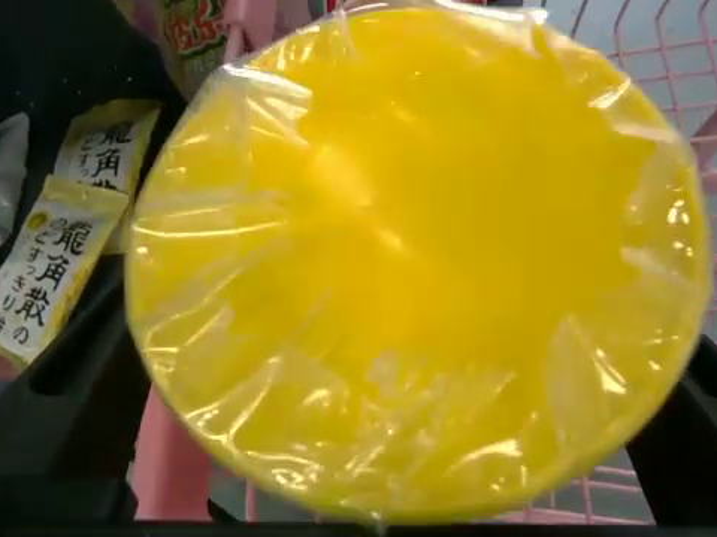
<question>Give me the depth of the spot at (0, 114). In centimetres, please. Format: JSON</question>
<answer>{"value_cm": 58.4}</answer>
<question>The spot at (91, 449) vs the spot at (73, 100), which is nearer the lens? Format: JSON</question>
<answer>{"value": "spot at (91, 449)"}</answer>
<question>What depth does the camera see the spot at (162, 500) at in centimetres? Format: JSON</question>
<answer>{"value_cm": 14.7}</answer>
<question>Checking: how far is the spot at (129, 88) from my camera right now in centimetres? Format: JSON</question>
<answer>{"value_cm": 53.5}</answer>
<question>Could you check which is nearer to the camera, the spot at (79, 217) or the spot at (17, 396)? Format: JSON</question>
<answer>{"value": "spot at (17, 396)"}</answer>
